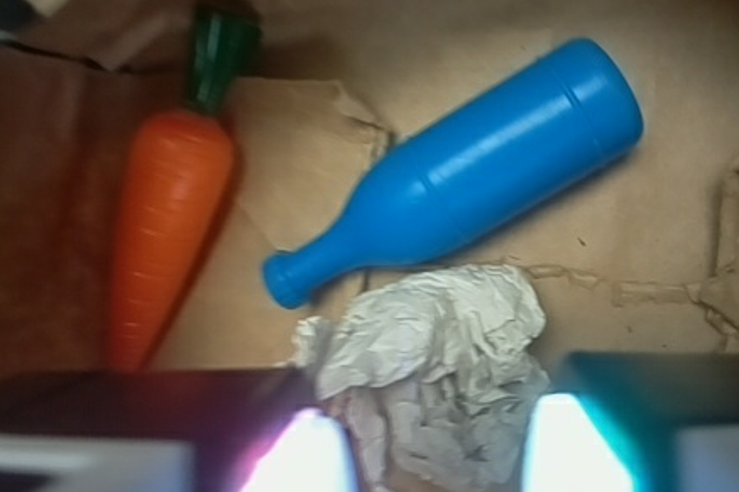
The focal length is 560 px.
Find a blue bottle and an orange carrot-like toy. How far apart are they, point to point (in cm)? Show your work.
Blue bottle: pixel (557, 120), depth ~ 13.7 cm
Orange carrot-like toy: pixel (181, 163), depth ~ 16.5 cm
Difference in the image plane ~ 10.4 cm
Depth difference = 16.5 - 13.7 = 2.8 cm
Distance = sqrt(difference in the image plane**2 + depth difference**2) = sqrt(10.4**2 + 2.8**2) = 10.8 cm
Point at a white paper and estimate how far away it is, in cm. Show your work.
Location: (428, 396)
Edge pixels: (397, 283), (477, 491)
Size in the image = sqrt((477 - 397)**2 + (491 - 283)**2) = 223 px
Physical size ~ 5.6 cm
Depth = focal length * physical size / size in the image = 560 * 5.6 / 223 = 14.1 cm
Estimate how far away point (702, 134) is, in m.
0.155
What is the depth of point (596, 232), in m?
0.162
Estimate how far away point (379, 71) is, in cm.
17.4
